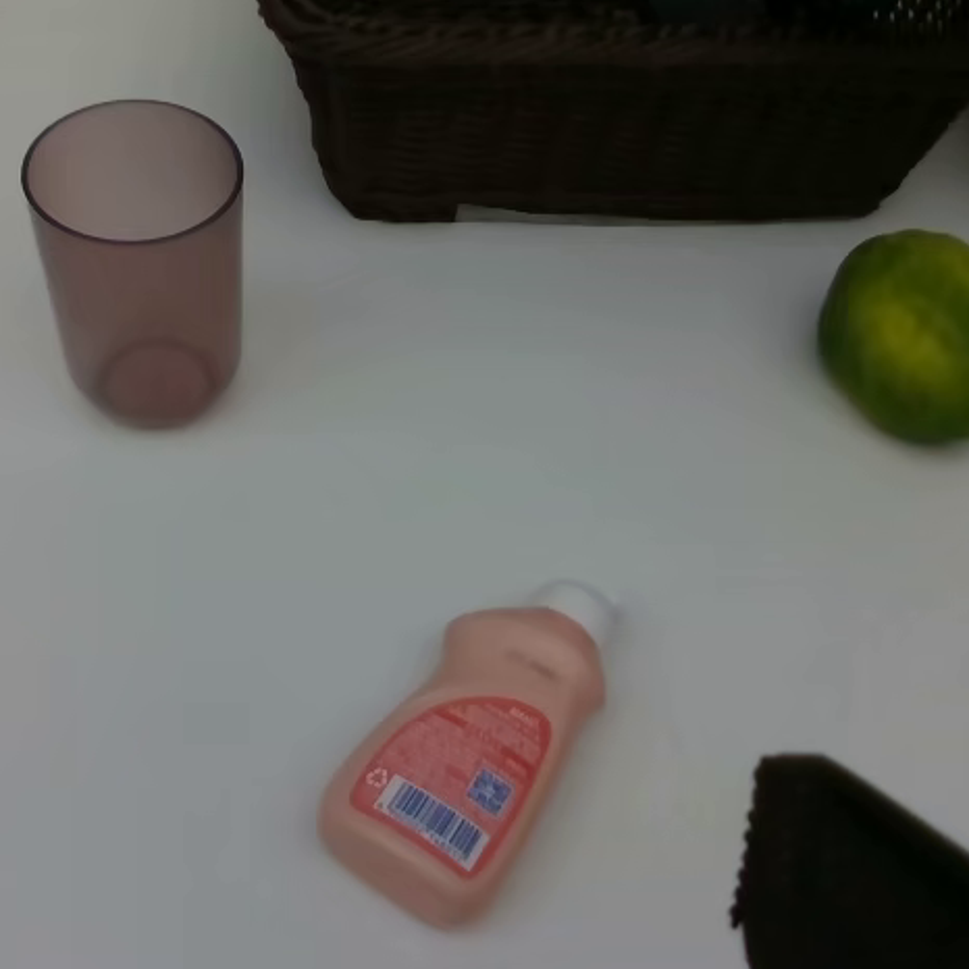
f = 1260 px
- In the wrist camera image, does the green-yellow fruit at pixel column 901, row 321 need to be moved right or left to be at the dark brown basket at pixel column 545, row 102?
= left
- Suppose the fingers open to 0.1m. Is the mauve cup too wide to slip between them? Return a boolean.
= false
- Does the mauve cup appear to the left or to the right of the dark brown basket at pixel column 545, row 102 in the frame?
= left
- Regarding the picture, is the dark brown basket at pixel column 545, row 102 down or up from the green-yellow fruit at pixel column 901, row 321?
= up
